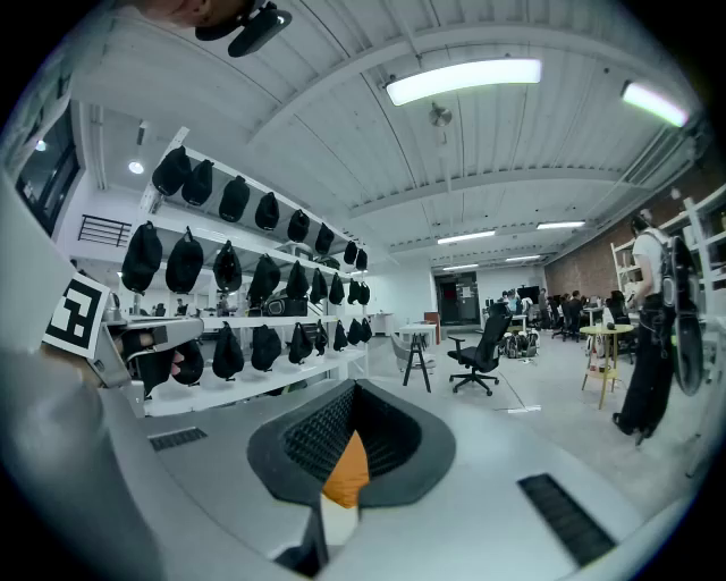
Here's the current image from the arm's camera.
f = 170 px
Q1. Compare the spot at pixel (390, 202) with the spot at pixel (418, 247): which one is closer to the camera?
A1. The spot at pixel (390, 202).

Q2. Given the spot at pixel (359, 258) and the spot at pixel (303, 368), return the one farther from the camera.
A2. The spot at pixel (359, 258).

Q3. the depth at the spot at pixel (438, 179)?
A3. 2.06 meters.

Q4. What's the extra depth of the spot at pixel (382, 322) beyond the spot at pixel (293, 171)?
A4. 3.57 meters.

